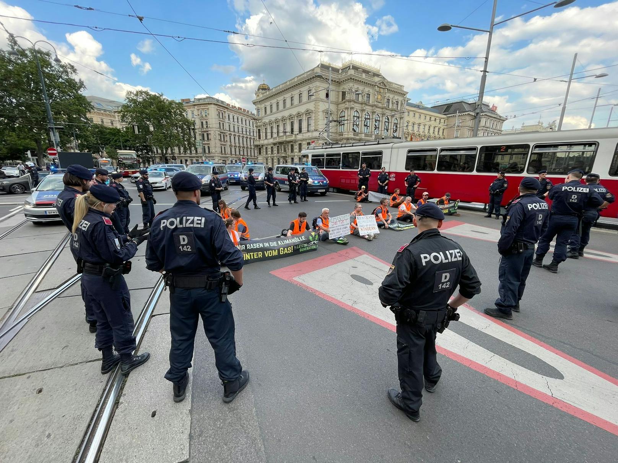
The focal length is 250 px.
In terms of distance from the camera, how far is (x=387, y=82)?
5803cm

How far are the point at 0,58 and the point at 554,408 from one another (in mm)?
46780

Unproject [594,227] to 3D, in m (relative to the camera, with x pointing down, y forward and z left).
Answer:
(-0.13, 8.88, -10.21)

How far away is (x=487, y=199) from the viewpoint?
11.2 meters

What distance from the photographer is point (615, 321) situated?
140 inches

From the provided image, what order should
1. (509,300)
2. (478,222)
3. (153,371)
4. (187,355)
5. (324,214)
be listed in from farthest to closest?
(478,222) → (324,214) → (509,300) → (153,371) → (187,355)

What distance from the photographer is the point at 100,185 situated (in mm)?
2463

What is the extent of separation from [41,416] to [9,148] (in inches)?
1781

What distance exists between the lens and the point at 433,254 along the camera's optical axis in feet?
6.35

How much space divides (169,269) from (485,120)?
9926 centimetres

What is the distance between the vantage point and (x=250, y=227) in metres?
8.79

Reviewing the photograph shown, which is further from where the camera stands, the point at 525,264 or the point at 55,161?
the point at 55,161

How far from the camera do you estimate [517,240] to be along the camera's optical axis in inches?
137

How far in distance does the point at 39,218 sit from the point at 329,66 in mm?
61010

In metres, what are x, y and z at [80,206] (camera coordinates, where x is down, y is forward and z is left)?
(-0.23, 2.32, 2.13)

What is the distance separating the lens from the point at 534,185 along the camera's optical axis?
3514 millimetres

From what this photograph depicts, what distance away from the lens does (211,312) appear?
2.12 meters

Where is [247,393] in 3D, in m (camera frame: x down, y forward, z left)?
(1.56, 2.39, 0.59)

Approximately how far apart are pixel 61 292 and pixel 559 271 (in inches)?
376

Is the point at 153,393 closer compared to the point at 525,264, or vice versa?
the point at 153,393

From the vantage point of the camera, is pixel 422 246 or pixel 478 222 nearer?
pixel 422 246

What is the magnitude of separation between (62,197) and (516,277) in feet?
22.0

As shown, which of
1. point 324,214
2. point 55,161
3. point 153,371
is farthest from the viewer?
point 55,161
